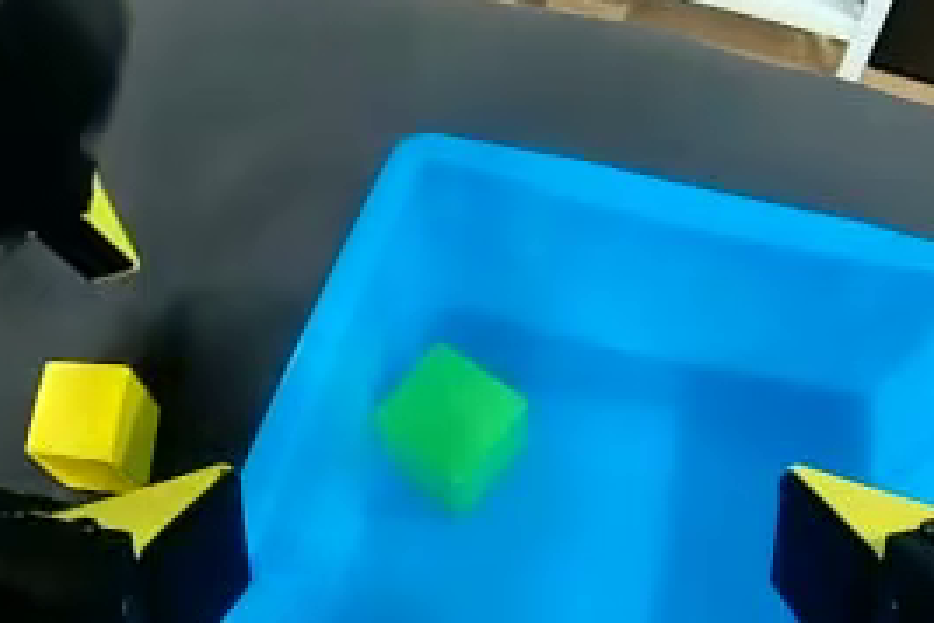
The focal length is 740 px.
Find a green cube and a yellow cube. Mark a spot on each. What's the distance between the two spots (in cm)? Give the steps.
Green cube: at (449, 421), depth ≈ 18.1 cm
Yellow cube: at (89, 435), depth ≈ 17.1 cm
Gap across the image ≈ 10.2 cm
Depth gap = 18.1 - 17.1 = 1.0 cm
Total distance = √(gap across the image² + depth gap²) = √(10.2² + 1.0²) = 10.2 cm
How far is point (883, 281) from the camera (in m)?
0.18
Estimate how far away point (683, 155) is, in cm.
29.5
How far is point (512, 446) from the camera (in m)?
0.20
